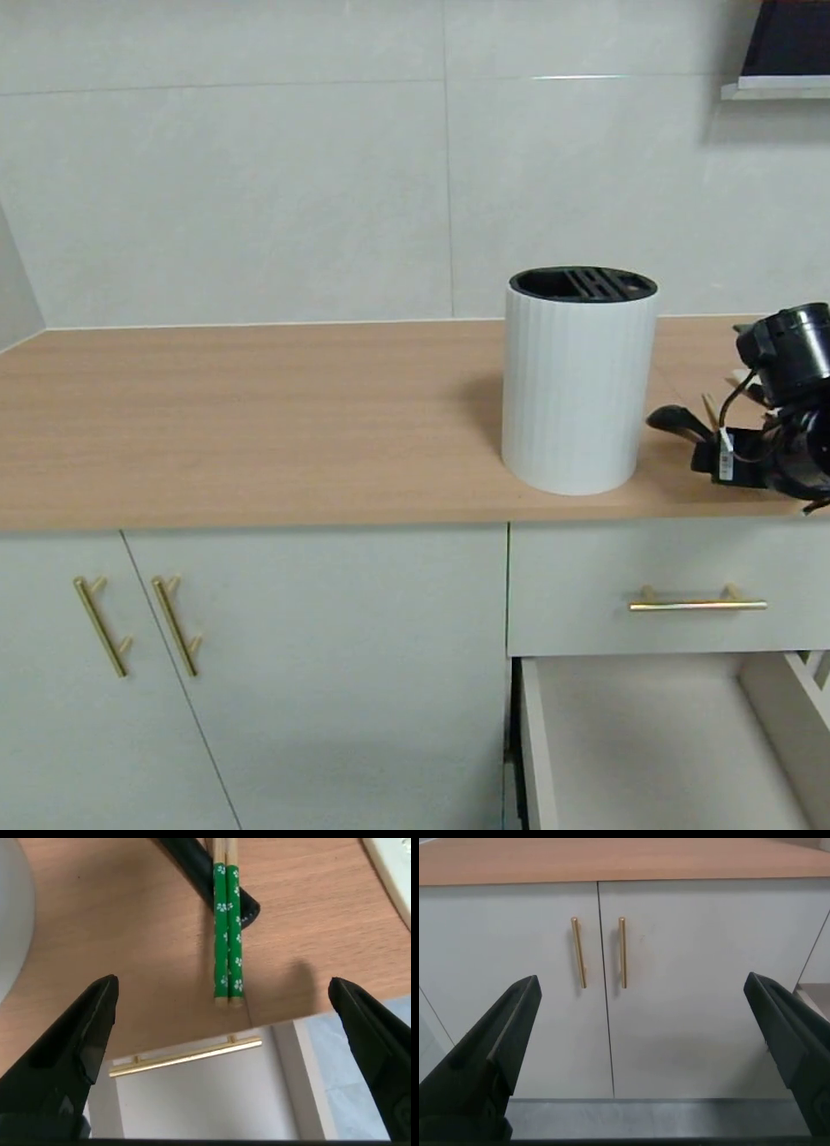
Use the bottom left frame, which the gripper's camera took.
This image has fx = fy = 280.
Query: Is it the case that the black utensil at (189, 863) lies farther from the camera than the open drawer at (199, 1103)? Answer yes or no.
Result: no
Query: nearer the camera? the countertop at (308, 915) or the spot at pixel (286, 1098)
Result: the countertop at (308, 915)
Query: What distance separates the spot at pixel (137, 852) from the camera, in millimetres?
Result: approx. 182 millimetres
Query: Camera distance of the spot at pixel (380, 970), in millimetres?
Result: approx. 164 millimetres
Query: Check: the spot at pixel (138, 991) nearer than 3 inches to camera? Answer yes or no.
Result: no
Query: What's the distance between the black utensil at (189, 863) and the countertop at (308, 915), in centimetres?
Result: approx. 8.0 centimetres
